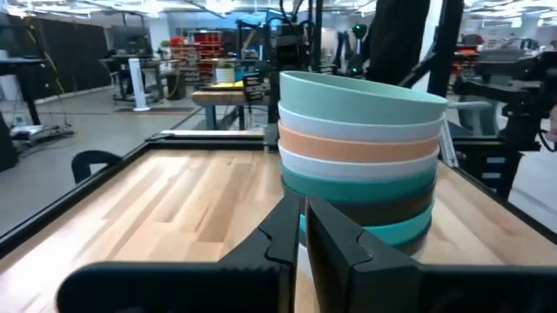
Q: can u tell if the peach bowl located at (357,145) is left or right of gripper
Return JSON.
A: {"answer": "right"}
Q: Forward distance along the tool axis, fingertips to the peach bowl located at (357,145)? Use centimeters. Return JSON.
A: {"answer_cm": 10.5}
